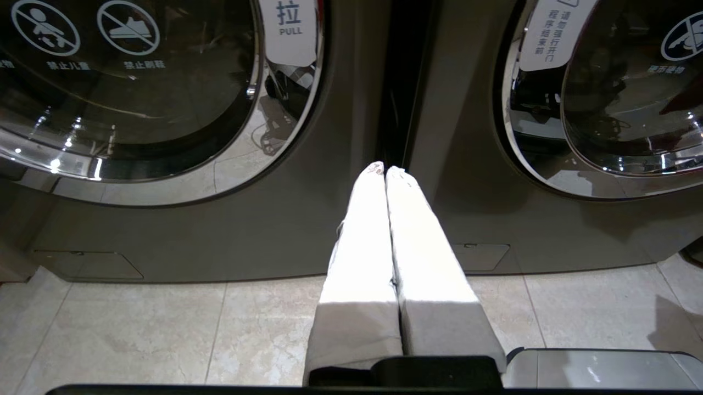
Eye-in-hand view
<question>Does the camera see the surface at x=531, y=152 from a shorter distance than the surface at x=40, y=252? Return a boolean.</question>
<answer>true</answer>
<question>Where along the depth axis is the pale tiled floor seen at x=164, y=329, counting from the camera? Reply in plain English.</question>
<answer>The depth is 71.1 cm.</answer>
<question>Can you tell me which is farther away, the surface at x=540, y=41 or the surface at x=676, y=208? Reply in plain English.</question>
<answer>I'd go with the surface at x=676, y=208.</answer>
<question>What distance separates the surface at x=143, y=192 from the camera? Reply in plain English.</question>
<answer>Depth: 52.5 cm.</answer>
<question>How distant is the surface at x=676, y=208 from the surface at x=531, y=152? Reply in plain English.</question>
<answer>roughly 38.8 cm</answer>
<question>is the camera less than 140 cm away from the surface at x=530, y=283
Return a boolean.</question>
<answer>true</answer>
